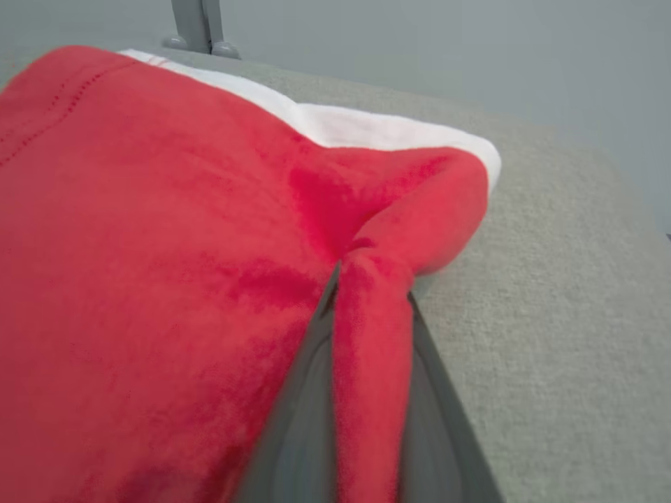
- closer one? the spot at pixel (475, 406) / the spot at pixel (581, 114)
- the spot at pixel (475, 406)
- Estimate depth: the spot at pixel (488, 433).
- 102 millimeters
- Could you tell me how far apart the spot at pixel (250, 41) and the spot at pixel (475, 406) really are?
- 534 millimeters
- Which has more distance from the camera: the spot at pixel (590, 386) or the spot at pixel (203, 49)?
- the spot at pixel (203, 49)
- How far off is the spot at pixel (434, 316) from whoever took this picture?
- 124 millimeters
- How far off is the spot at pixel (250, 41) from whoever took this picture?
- 482 millimeters
